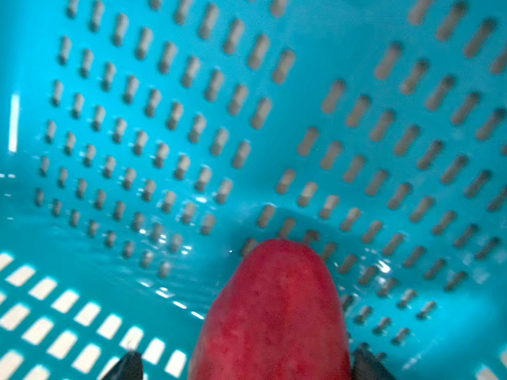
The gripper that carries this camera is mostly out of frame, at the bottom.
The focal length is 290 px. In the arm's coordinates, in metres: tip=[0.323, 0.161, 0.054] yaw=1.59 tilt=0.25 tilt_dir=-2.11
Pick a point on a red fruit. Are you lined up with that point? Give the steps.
Red fruit: at (270, 354)
Spot straight below the gripper: (243, 371)
Gap right in the picture ~ 0.008 m
Gap up in the picture ~ 0.007 m
Picture right, in the arm's axes = (cos(yaw), sin(yaw)) = (cos(1.59), sin(1.59)) = (-0.019, 1.000)
Picture up, in the arm's axes = (-sin(yaw), cos(yaw)) = (-1.000, -0.019)
Move = gap right * picture right + gap up * picture up = 0.008 * (-0.019, 1.000) + 0.007 * (-1.000, -0.019) = (-0.007, 0.008) m
Goal = tip + move = (0.323, 0.161) + (-0.007, 0.008) = (0.316, 0.169) m
Distance to move = sqrt((-0.007)**2 + 0.008**2) = 0.011 m
Lined up (within 0.02 m)? 0.011 < 0.02, so yes
